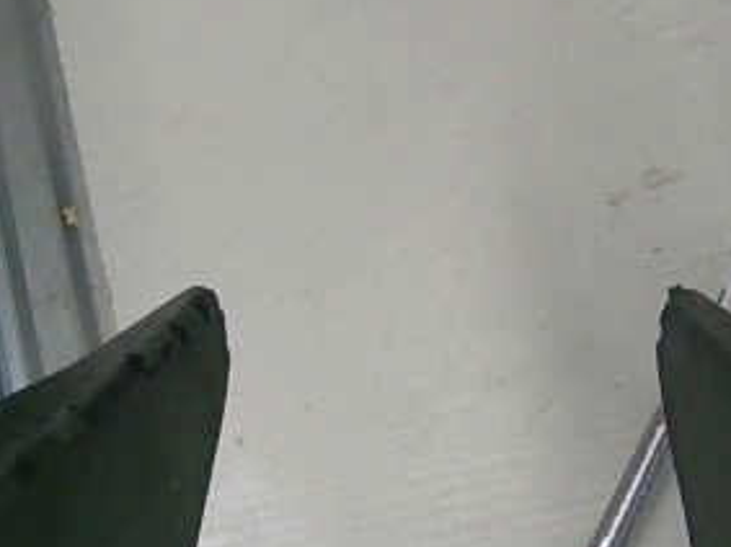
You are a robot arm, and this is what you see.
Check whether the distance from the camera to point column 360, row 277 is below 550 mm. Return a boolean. true
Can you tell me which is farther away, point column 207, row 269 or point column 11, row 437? point column 207, row 269
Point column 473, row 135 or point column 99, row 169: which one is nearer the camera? point column 473, row 135
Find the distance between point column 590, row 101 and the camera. 298 mm
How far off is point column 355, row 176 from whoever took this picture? 334 mm
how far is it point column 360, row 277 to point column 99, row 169 118 mm
